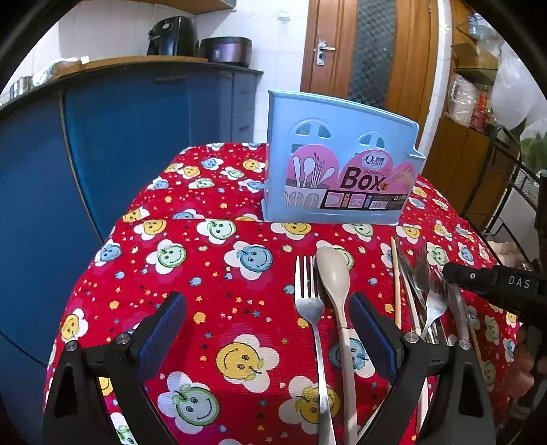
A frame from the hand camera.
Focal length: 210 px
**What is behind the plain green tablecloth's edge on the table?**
The tablecloth isn't plain green; it is red with a pattern of smiley faces.

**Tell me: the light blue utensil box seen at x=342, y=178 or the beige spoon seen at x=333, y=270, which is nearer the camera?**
the beige spoon

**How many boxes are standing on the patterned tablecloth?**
There is one box on the tablecloth.

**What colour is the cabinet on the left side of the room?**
Dark blue

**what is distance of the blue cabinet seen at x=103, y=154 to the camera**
358 millimeters

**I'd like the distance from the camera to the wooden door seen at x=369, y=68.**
895 millimeters

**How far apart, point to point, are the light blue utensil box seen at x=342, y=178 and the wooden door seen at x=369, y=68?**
1316 millimeters

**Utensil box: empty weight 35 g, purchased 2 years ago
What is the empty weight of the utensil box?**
35 g

